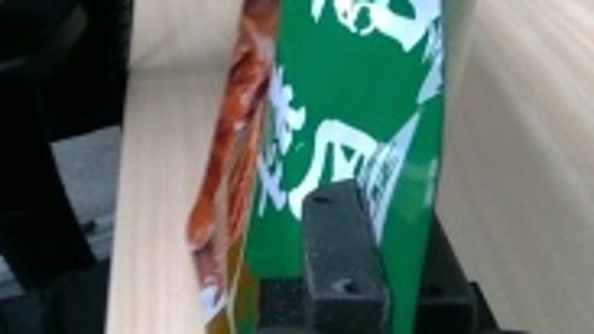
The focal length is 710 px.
- From this vantage point, how far off is pixel (553, 8)? Reply in plain English.
- Pixel (553, 8) lies at roughly 0.320 m from the camera.
- Which object lies further away from the lens, pixel (469, 121) or pixel (517, 277)? Reply in plain English.
- Seen from the camera, of pixel (469, 121) and pixel (517, 277) the further one is pixel (469, 121).
- Range to pixel (196, 309)? Reply in plain English.
- Seen from the camera, pixel (196, 309) lies at a depth of 0.269 m.
- Can you see whether pixel (11, 309) or pixel (511, 306) is farther from the camera? Reply in plain English.
- In this photo, of pixel (11, 309) and pixel (511, 306), the more distant one is pixel (11, 309).
- i need the depth for pixel (186, 8)
Reply in plain English.
- The distance from the camera to pixel (186, 8) is 0.467 m.
- What is the true 3D distance from pixel (186, 8) to pixel (553, 8)? Reply in plain English.
- As the crow flies, pixel (186, 8) to pixel (553, 8) is 0.242 m.
